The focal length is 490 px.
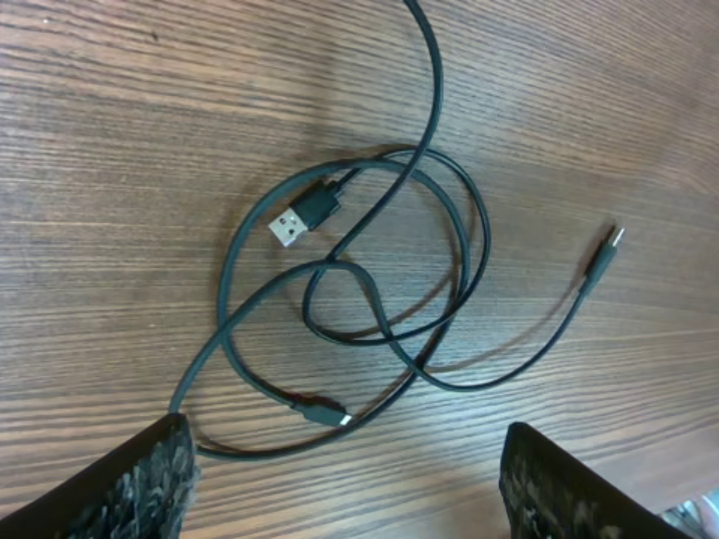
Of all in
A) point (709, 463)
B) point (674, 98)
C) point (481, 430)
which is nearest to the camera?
point (674, 98)

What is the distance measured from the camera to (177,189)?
0.606 feet

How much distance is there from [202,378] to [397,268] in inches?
4.27

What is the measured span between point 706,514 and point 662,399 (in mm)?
2067

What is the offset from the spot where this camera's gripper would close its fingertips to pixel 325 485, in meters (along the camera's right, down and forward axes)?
(-0.019, 0.099, 0.201)

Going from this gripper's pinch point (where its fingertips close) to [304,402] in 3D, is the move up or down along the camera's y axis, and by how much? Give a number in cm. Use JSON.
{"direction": "down", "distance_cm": 3.6}

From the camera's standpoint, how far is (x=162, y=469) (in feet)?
0.26

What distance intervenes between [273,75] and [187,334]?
0.374ft

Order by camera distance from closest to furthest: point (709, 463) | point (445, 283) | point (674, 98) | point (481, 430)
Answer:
point (445, 283) → point (674, 98) → point (481, 430) → point (709, 463)

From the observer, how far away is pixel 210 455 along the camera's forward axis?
9.37 inches

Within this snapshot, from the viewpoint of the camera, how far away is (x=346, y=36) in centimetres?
19.1

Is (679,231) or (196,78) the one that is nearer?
(196,78)

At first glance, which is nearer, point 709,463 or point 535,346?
point 535,346

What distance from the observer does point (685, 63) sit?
0.944ft

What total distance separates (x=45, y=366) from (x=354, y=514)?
0.714 feet

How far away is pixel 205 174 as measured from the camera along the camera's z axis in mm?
188

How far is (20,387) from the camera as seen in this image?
18.8cm

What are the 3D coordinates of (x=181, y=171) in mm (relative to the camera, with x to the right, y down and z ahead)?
(-67, -37, 183)

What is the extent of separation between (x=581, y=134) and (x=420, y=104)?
11.2 centimetres

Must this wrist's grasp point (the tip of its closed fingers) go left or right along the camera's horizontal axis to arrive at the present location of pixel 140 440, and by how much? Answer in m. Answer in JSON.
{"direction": "left", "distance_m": 0.034}

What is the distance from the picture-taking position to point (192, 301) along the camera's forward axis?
20.6 cm

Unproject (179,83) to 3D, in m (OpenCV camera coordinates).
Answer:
(-0.064, -0.066, 0.170)

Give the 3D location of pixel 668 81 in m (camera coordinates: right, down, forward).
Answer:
(0.183, -0.112, 0.288)

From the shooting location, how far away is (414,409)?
0.30 metres

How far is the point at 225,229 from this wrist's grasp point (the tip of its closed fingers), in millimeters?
128

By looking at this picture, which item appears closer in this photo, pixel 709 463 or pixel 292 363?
pixel 292 363

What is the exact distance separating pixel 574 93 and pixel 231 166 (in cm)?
18.5
